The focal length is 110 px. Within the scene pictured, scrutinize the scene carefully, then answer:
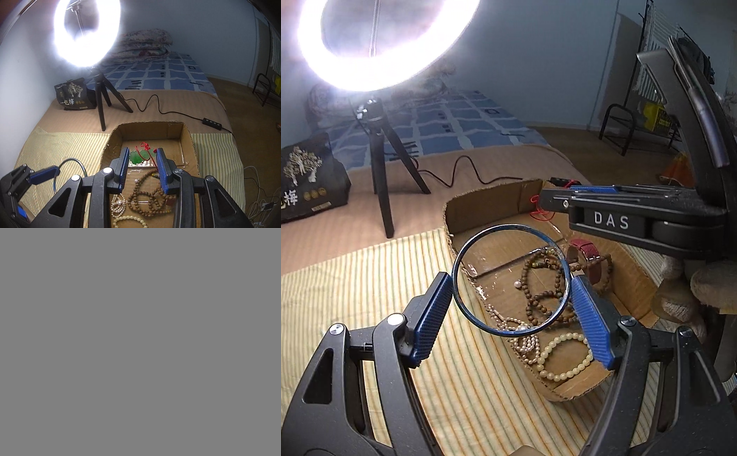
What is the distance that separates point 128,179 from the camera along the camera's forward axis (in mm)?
215

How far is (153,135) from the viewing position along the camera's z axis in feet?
0.891

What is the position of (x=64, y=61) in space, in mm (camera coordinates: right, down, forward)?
(-598, -472, 589)

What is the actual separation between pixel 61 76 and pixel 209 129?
0.949 metres

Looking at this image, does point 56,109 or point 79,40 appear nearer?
point 79,40

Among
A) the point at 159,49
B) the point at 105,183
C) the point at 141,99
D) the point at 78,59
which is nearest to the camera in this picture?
the point at 105,183

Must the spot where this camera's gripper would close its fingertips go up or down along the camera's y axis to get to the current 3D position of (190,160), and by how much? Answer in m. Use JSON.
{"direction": "down", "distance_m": 0.041}

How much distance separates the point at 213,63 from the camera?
1.086m

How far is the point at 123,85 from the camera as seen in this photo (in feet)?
1.888

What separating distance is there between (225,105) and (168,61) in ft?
2.276

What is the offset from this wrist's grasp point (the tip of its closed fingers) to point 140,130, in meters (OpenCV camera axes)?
(-0.004, -0.016, 0.134)

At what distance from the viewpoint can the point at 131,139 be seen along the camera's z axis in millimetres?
287

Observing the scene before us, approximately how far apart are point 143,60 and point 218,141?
941mm

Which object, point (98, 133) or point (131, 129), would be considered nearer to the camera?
point (131, 129)

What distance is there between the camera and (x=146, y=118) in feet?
1.158

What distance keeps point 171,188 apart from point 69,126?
0.454 m

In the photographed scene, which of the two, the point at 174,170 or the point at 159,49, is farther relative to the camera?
the point at 159,49

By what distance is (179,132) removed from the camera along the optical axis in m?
0.251

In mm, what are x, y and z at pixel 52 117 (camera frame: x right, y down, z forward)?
(-497, -28, 454)

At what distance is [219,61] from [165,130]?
5.105 feet

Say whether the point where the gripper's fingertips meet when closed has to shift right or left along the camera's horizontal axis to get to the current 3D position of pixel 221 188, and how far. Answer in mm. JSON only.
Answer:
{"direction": "right", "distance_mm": 56}

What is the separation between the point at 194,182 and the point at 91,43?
11.57 inches

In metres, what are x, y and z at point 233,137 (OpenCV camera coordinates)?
(0.291, 0.047, 0.247)

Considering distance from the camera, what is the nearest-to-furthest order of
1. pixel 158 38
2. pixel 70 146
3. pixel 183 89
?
pixel 70 146 < pixel 183 89 < pixel 158 38

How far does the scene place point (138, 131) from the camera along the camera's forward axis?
0.264 metres

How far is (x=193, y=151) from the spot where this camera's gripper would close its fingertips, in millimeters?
114

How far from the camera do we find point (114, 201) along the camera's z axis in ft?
0.578
